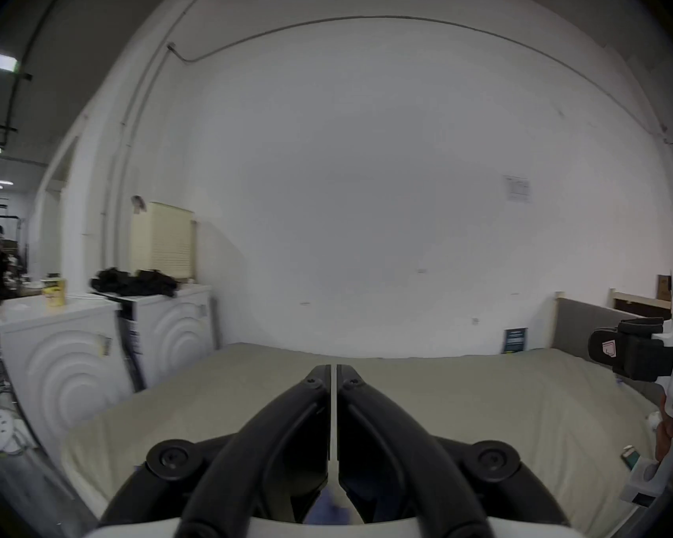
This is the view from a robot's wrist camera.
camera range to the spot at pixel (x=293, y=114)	1.218 meters.
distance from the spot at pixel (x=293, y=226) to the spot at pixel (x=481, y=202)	1.053 meters.
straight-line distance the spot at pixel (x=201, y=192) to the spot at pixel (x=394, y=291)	1.466 meters.
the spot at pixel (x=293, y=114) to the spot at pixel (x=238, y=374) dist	1.510 meters.
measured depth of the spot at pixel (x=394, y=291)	1.143 meters.
